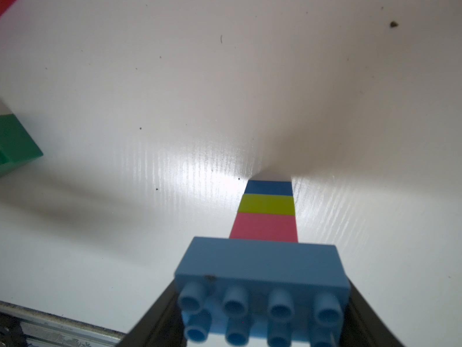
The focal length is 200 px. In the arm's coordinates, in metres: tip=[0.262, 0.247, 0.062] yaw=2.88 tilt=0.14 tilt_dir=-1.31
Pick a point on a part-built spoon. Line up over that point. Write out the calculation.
Part-built spoon: pixel (266, 209)
Going straight down, the gripper lands at: (257, 281)
Gap right in the image ≈ 0.003 m
Gap up in the image ≈ 0.025 m
Image right, in the arm's axes = (cos(yaw), sin(yaw)) = (cos(2.88), sin(2.88)) = (-0.966, 0.259)
Image up, in the arm's axes = (-sin(yaw), cos(yaw)) = (-0.259, -0.966)
Move = gap right × image right + gap up × image up = 0.003 × (-0.966, 0.259) + 0.025 × (-0.259, -0.966) = (-0.009, -0.023) m
Goal = tip + move = (0.262, 0.247) + (-0.009, -0.023) = (0.253, 0.224) m
Distance to move = √((-0.009)² + (-0.023)²) = 0.025 m
Lined up already (within 0.02 m)? 0.025 ≥ 0.02, so no
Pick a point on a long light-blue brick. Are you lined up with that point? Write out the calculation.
Long light-blue brick: pixel (261, 266)
Going straight down, the gripper lands at: (257, 281)
Gap right in the image ≈ 0.002 m
Gap up in the image ≈ 0.030 m
Image right, in the arm's axes = (cos(yaw), sin(yaw)) = (cos(2.88), sin(2.88)) = (-0.966, 0.259)
Image up, in the arm's axes = (-sin(yaw), cos(yaw)) = (-0.259, -0.966)
Move = gap right × image right + gap up × image up = 0.002 × (-0.966, 0.259) + 0.030 × (-0.259, -0.966) = (-0.010, -0.028) m
Goal = tip + move = (0.262, 0.247) + (-0.010, -0.028) = (0.252, 0.219) m
Distance to move = √((-0.010)² + (-0.028)²) = 0.030 m
Lined up (within 0.02 m)? 0.030 ≥ 0.02, so no
